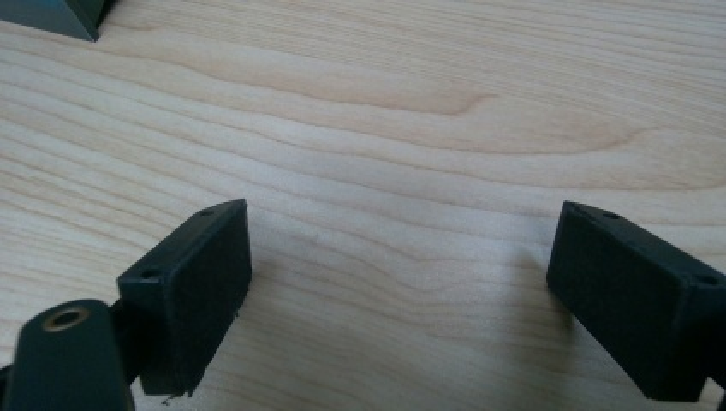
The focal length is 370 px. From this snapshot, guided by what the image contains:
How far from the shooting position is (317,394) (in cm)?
9.0

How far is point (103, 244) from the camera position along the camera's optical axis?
0.354 ft

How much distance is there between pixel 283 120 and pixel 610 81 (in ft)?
0.392

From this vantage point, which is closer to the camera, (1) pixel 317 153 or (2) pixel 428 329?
(2) pixel 428 329

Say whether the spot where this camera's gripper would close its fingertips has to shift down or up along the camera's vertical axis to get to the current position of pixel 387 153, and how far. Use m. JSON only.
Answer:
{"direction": "up", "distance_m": 0.023}

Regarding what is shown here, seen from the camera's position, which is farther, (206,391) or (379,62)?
(379,62)

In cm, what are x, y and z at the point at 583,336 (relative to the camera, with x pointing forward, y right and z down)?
(9.5, 5.7, 3.4)

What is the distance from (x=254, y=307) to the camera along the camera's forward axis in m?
0.100

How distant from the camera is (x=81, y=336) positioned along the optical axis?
0.175ft

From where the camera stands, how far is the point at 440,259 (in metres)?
0.105

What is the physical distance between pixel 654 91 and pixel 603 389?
4.20 inches

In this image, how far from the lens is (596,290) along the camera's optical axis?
0.075 meters

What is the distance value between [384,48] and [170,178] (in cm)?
9.1

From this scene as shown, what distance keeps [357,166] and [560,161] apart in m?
0.066

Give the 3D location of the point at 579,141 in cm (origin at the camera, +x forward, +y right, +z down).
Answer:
(12.3, 7.2, -2.1)

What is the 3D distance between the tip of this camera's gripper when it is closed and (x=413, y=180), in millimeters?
17

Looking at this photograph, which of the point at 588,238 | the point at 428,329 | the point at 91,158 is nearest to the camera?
the point at 588,238

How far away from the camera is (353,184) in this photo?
11.7cm

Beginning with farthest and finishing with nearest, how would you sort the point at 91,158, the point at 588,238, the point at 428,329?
the point at 91,158 > the point at 428,329 > the point at 588,238

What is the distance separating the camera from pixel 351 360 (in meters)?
0.093

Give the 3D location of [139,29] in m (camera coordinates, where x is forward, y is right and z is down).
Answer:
(0.150, -0.091, -0.071)

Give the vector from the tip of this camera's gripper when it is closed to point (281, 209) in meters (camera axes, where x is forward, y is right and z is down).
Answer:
(0.000, -0.033, -0.005)

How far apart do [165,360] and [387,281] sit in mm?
57

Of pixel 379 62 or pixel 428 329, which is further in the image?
pixel 379 62

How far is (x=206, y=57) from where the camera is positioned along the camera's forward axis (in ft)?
0.468

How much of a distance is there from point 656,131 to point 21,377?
17.0cm

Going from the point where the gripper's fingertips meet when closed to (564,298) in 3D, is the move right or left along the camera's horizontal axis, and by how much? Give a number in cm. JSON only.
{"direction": "right", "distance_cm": 4.3}
